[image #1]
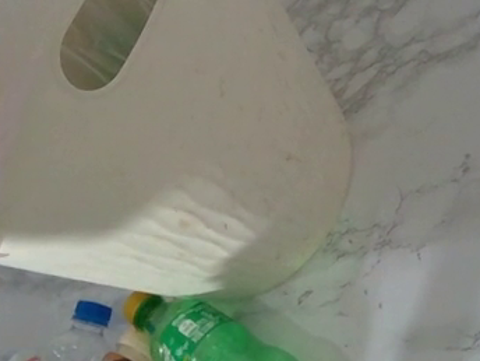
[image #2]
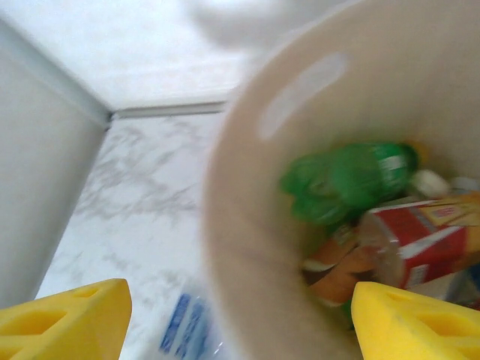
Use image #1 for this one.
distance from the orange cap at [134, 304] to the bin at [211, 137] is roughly 21.1 centimetres
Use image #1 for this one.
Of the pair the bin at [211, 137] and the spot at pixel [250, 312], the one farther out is the spot at pixel [250, 312].
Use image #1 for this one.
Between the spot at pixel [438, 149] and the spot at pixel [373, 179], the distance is 5.3 centimetres.
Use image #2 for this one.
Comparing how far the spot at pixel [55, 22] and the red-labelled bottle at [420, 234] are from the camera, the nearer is the red-labelled bottle at [420, 234].
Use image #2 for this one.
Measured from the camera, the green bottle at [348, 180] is 23.5 centimetres away.
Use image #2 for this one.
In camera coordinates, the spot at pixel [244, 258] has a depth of 19.0 centimetres.
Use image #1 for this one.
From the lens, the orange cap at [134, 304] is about 43.2 centimetres away.
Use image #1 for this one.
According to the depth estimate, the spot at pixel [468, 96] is 39.9 centimetres from the camera.
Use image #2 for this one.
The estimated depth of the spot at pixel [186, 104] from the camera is 66.8 centimetres.
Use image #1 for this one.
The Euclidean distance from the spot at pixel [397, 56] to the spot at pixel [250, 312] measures 23.6 centimetres.
